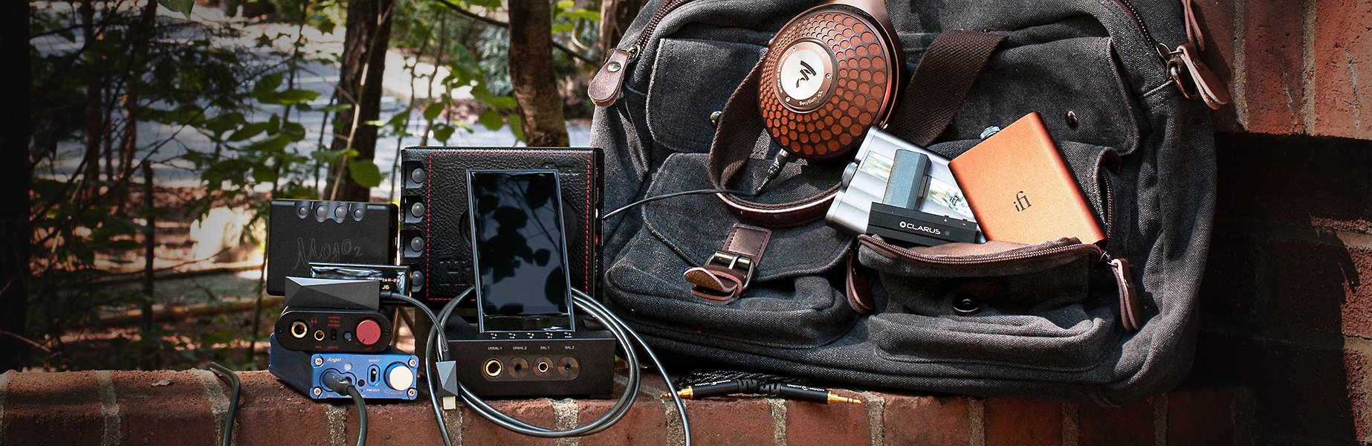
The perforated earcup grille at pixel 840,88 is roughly 0.090 m across.
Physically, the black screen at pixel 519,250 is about 0.099 m in length.
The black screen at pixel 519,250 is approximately 0.058 m in width.
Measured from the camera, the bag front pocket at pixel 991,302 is 0.892 m away.
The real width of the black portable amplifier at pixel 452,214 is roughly 0.131 m.
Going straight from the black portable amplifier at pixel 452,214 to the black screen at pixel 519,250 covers 0.071 m.
